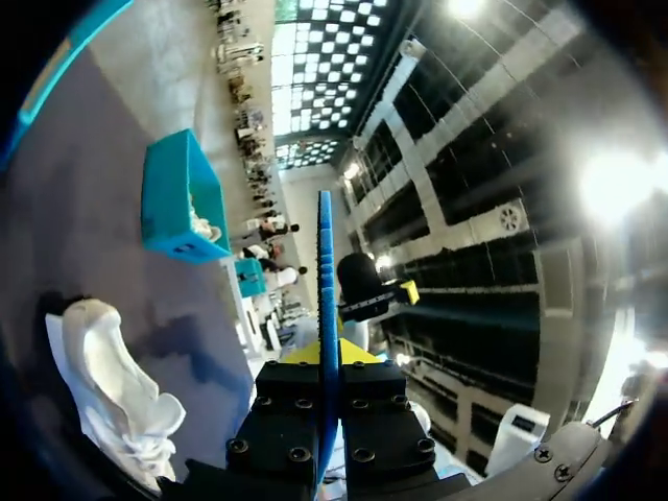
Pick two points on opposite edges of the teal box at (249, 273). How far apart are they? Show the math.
True size ~ 27.5 cm
Edge pixels: (246, 259), (255, 295)
Size in the image = sqrt((255 - 246)**2 + (295 - 259)**2) = 37 px
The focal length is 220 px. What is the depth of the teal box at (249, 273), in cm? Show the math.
Distance = focal length * true size / size in the image = 220 * 27.5 / 37 = 163.5 cm
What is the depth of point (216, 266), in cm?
93.7
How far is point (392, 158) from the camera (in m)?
6.294
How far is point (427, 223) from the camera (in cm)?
555.7
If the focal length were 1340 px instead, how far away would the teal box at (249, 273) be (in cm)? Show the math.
Distance = focal length * true size / size in the image = 1340 * 27.5 / 37 = 995.9 cm
